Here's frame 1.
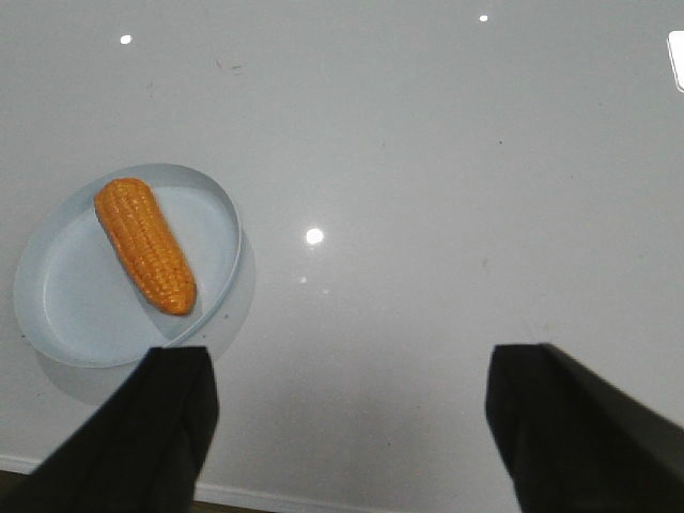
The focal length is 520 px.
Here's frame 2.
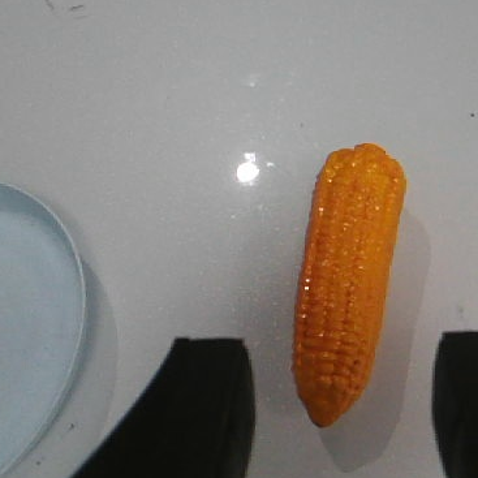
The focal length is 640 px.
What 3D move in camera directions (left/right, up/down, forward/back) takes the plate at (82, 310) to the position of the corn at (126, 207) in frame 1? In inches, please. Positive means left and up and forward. -1.5, 3.2, -0.3
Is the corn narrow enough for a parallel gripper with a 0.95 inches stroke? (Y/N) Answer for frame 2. N
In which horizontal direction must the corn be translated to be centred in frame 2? left
